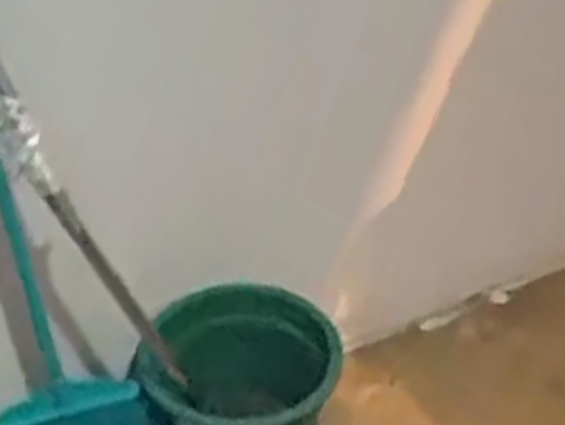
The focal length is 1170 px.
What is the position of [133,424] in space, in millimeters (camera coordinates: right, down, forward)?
(-211, 299, 1649)

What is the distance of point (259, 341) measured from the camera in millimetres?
1668

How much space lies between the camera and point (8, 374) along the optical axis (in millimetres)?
1574

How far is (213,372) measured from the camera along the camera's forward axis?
1.680 metres

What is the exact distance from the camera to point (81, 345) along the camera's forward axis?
5.318 feet

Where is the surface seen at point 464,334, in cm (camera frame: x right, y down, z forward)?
(30.9, 20.6, 198.8)

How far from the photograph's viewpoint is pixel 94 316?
1.606 meters

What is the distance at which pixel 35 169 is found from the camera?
1270 mm

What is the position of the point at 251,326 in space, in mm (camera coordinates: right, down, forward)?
(-44, 162, 1661)

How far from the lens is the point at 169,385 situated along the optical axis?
157.9 centimetres

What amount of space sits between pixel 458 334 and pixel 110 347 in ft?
2.140

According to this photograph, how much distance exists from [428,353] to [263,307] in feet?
1.423

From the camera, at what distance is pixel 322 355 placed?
5.465 ft

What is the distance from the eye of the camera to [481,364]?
1.956 meters

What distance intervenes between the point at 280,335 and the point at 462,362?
0.432 meters

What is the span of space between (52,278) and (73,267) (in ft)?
0.138
